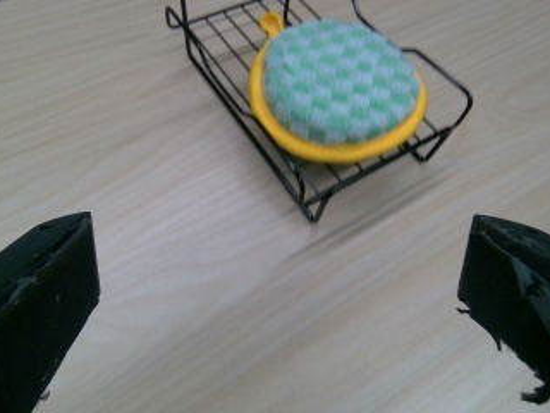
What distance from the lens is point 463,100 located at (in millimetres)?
338

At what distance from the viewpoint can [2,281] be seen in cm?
5.8

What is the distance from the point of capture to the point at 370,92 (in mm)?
241

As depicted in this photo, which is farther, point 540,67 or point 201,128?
point 540,67

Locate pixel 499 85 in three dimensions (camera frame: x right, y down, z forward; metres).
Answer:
(0.201, -0.109, 0.352)

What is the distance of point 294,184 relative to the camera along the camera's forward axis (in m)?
0.278

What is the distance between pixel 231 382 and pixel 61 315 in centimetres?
16.4

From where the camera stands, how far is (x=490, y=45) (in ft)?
1.242

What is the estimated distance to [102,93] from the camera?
0.303m

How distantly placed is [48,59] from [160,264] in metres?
0.225

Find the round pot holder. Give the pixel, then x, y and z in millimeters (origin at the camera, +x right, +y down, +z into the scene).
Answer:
(339, 92), at (40, -72, 239)

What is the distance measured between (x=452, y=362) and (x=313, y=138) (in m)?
0.159

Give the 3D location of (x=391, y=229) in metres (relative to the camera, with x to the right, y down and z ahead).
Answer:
(0.081, 0.016, 0.271)

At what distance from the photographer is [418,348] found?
23.4 centimetres

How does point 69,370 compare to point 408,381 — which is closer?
point 69,370

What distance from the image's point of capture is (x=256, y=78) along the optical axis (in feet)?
0.839

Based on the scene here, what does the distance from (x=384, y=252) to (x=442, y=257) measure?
4.0cm

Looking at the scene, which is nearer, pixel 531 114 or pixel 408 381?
pixel 408 381
